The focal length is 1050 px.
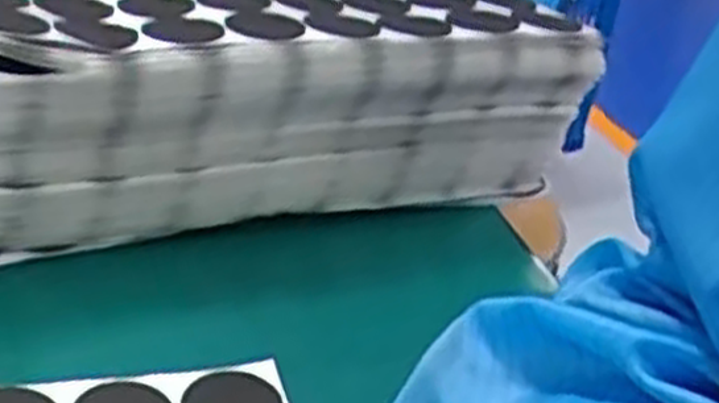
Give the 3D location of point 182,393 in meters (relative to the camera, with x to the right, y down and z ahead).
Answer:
(-0.062, 0.067, 0.362)

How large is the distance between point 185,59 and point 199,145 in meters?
0.042

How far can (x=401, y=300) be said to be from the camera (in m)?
0.462

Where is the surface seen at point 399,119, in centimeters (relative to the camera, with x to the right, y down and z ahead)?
(1.8, -3.8, 49.4)

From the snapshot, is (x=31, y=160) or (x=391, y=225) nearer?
(x=31, y=160)

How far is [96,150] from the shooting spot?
417 millimetres

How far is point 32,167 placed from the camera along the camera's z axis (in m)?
0.408

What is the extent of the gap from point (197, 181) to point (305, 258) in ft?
0.207

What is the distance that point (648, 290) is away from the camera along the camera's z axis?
12.98 inches

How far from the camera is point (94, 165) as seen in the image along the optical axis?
42.2 centimetres

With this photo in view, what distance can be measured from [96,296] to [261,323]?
6.9 cm

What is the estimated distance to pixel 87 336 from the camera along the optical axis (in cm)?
39.7

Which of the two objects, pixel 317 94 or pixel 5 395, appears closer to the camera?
pixel 5 395

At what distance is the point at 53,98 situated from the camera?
39.6cm

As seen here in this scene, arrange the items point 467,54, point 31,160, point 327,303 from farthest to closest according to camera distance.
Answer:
point 467,54, point 327,303, point 31,160

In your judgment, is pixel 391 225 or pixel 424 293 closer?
pixel 424 293

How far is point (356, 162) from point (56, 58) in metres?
0.157

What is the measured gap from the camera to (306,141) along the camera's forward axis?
0.473 metres

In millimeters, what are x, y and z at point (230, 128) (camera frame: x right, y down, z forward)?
(-55, -31, 445)

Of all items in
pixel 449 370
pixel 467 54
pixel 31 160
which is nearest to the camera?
pixel 449 370

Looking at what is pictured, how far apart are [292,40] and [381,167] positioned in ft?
0.294

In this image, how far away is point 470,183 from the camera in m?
0.541

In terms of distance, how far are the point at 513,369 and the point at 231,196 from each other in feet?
0.621
